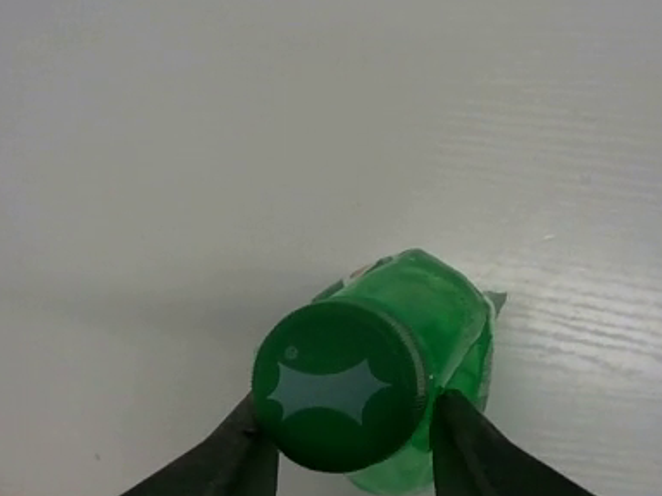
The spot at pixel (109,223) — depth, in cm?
29.9 centimetres
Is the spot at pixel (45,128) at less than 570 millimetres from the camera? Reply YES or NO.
YES
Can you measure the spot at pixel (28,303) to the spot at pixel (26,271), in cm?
1.4 centimetres
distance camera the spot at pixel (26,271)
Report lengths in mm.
304 millimetres
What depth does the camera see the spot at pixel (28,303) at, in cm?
30.2 centimetres
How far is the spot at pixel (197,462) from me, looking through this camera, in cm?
10.0 centimetres
